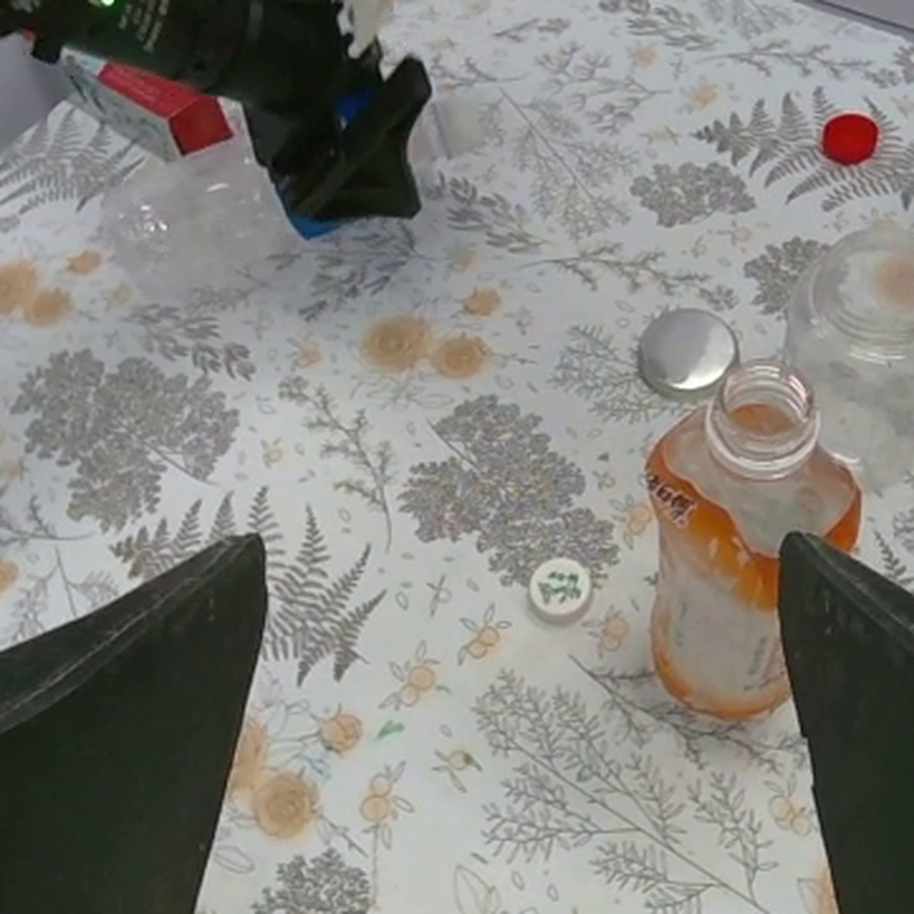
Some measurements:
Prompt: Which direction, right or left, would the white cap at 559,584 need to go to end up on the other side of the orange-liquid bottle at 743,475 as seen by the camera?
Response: right

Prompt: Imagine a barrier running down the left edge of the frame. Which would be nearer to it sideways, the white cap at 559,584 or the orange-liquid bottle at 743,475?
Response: the white cap

